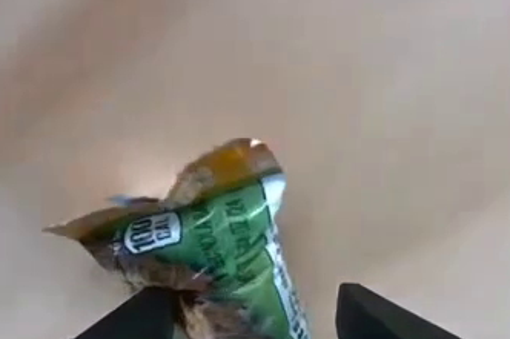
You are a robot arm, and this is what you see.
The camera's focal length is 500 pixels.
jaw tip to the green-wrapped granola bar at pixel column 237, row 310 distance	1 cm
